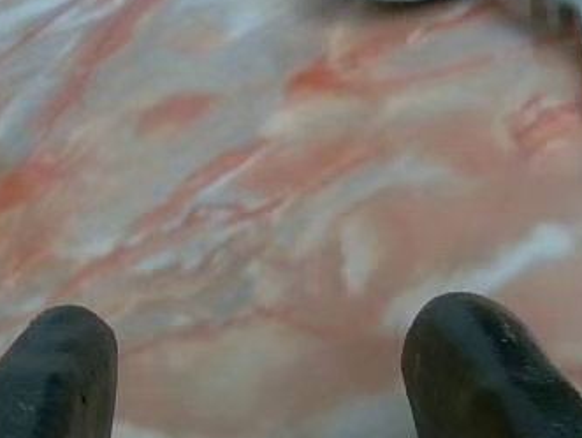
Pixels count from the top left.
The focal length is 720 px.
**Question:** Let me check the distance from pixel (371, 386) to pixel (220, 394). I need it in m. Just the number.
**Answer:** 0.031

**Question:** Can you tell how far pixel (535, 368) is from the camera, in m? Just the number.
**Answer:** 0.079

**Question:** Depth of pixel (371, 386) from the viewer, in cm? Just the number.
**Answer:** 13.2

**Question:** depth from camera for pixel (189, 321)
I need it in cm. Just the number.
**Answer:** 15.9

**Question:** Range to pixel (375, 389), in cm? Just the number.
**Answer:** 13.2

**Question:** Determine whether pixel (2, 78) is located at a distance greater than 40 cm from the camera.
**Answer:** no

